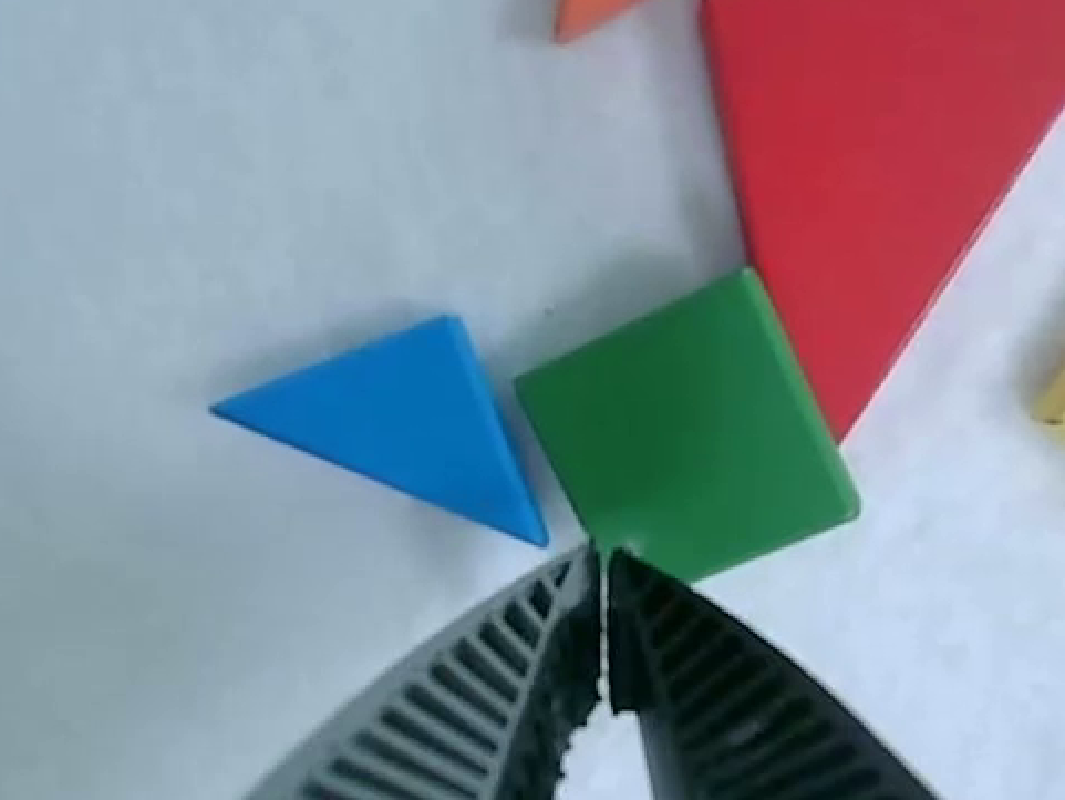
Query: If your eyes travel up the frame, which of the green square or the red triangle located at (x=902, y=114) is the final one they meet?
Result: the red triangle
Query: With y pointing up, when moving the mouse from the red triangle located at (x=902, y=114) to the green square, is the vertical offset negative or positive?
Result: negative
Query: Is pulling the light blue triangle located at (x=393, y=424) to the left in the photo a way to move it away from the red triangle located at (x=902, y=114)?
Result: yes
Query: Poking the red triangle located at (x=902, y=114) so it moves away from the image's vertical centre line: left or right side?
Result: left
